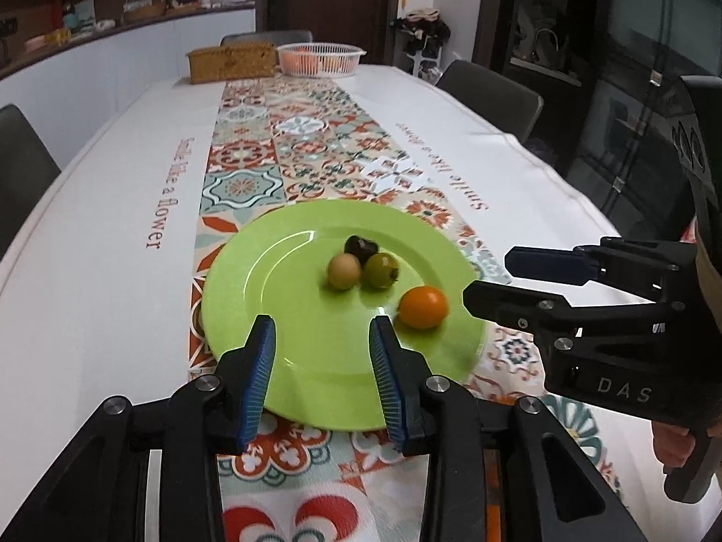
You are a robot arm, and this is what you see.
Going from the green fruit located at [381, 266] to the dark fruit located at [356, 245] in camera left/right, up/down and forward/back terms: 1.8 cm to the left, 1.6 cm up and 1.8 cm forward.
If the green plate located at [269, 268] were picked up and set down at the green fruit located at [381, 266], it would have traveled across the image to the right.
